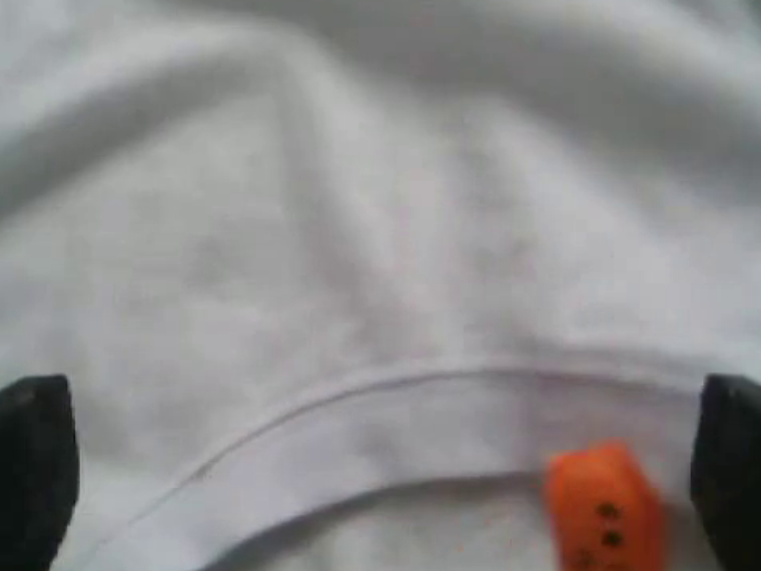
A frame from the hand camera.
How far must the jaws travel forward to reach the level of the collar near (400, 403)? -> Around 3.5 centimetres
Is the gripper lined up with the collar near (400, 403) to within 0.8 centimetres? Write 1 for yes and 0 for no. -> 0
